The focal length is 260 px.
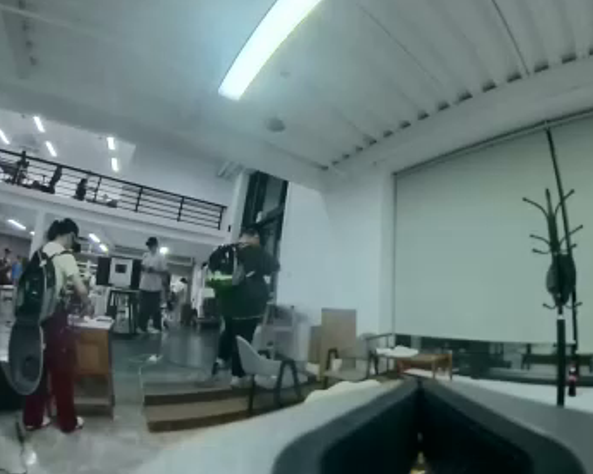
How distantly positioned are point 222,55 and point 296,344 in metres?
3.165

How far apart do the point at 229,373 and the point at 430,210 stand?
2742mm

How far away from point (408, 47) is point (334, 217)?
2227 millimetres

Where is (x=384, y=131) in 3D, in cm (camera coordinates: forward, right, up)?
(263.3, 88.1, 117.8)

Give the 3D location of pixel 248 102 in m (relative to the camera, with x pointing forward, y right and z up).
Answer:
(2.577, -0.542, 1.304)

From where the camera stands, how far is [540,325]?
1.229m

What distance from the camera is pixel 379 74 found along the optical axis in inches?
75.02

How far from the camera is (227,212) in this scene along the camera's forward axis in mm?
7877

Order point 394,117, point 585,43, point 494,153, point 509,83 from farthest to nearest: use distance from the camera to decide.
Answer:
1. point 394,117
2. point 494,153
3. point 509,83
4. point 585,43

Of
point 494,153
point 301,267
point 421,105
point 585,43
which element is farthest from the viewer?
point 301,267

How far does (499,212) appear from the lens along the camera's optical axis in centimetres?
168.1

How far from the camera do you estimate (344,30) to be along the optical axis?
1.591 metres

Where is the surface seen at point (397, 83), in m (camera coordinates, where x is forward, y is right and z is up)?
(1.943, 0.761, 1.350)

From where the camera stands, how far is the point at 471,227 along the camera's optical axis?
1.893 metres

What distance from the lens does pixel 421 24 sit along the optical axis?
1354mm

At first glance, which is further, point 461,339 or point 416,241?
point 416,241

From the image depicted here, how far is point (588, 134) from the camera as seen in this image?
104.3cm

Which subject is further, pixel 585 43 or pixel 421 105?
pixel 421 105

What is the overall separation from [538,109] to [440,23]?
1.050m

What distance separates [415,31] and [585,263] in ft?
6.878

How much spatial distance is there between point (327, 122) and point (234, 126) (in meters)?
1.059

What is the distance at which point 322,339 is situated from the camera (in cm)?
312.4

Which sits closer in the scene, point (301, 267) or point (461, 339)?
point (461, 339)
